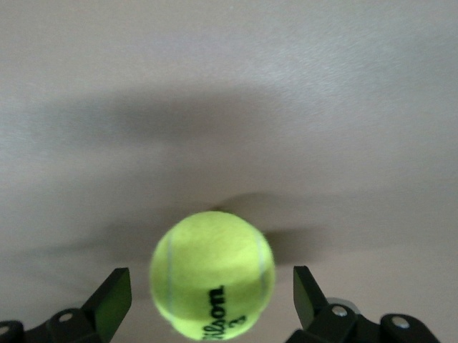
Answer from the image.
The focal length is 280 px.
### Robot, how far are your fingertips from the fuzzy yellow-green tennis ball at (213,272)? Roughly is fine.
My estimate: 4 cm.

